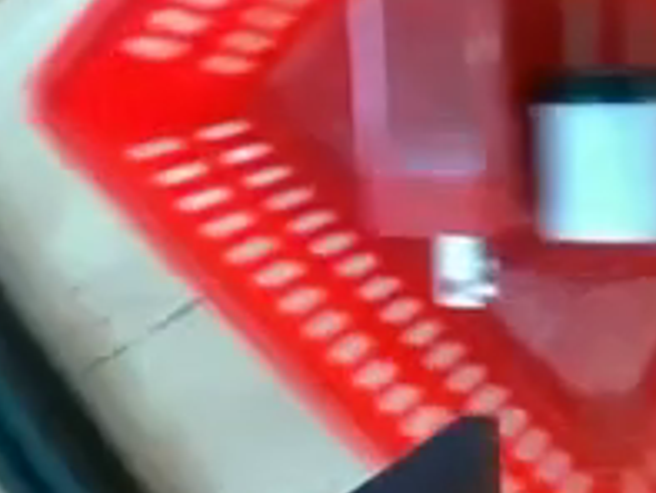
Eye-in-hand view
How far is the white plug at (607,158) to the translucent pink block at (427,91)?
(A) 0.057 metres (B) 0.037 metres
(B) 0.037 metres
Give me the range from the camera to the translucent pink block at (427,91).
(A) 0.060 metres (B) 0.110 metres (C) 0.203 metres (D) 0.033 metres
(C) 0.203 metres
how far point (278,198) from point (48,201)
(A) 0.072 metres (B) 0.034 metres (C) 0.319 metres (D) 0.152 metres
(A) 0.072 metres
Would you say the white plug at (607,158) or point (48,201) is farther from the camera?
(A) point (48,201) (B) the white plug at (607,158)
(A) point (48,201)
